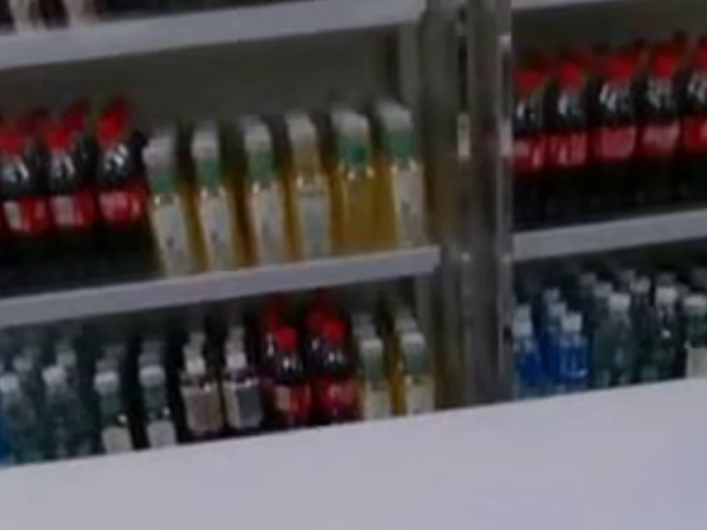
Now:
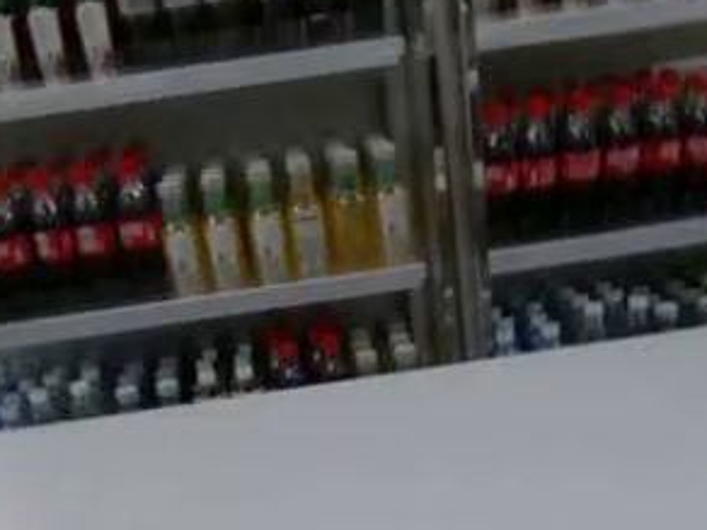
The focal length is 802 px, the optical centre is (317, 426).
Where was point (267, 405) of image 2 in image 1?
[287, 452]
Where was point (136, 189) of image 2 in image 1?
[119, 155]
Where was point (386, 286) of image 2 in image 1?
[395, 270]
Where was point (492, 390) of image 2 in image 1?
[566, 445]
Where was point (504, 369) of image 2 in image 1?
[574, 413]
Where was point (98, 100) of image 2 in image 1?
[76, 51]
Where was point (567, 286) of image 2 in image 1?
[587, 271]
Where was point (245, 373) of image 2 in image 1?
[238, 362]
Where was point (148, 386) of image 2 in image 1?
[131, 372]
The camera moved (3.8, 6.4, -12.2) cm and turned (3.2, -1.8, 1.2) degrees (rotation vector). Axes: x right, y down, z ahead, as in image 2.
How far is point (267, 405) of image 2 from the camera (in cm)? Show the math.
In image 1: (287, 452)
Lens distortion: small
Corrected for the turn = (287, 452) rotated by (-3.2, 1.8, -1.2) degrees = (313, 497)
Shift in y = 497 − 405 = 92 px
Pixels from centre = 497 − 426 = 71 px
Depth = (focal length × move down − pixels from centre × move ahead) / shift = (802 × 6.4 − 71 × (-12.2)) / 92 = (5132.8 − (-866.2)) / 92 = 5999 / 92 = 65.2 cm
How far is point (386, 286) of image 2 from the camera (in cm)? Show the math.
In image 1: (395, 270)
Lens distortion: small
Corrected for the turn = (395, 270) rotated by (-3.2, 1.8, -1.2) degrees = (417, 314)
Shift in x = 417 − 386 = 31 px
Pixels from centre = 417 − 317 = 100 px
Depth = (focal length × move right − pixels from centre × move ahead) / shift = (802 × 3.8 − 100 × (-12.2)) / 31 = (3047.6 − (-1220)) / 31 = 4267.6 / 31 = 137.7 cm
